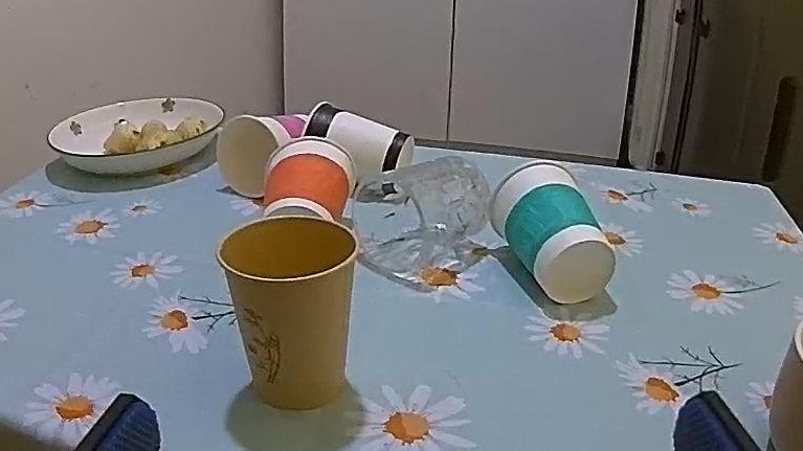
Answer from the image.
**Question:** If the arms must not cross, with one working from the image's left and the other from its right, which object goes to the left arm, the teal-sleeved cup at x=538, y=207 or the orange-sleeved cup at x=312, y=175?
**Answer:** the orange-sleeved cup

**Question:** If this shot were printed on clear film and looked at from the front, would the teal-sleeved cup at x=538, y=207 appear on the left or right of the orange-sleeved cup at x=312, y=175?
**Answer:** right

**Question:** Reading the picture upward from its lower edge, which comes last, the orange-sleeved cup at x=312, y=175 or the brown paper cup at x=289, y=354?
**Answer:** the orange-sleeved cup

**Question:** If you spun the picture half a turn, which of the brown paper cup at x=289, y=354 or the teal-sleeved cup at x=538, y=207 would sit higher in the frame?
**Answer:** the brown paper cup

